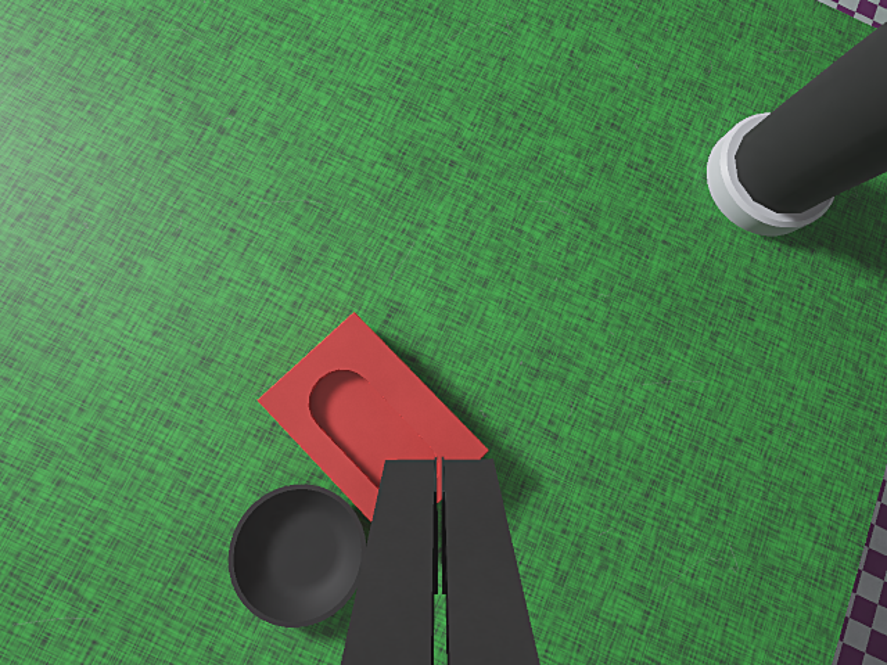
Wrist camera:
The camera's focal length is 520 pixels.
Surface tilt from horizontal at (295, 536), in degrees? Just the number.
0

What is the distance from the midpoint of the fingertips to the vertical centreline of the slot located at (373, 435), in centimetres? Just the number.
3

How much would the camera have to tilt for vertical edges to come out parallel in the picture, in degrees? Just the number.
79

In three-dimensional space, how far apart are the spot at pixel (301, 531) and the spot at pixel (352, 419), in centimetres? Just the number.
8

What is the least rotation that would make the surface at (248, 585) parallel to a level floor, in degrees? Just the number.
51

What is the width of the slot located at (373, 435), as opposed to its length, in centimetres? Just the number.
4

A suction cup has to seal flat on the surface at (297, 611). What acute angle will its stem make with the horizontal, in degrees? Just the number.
40

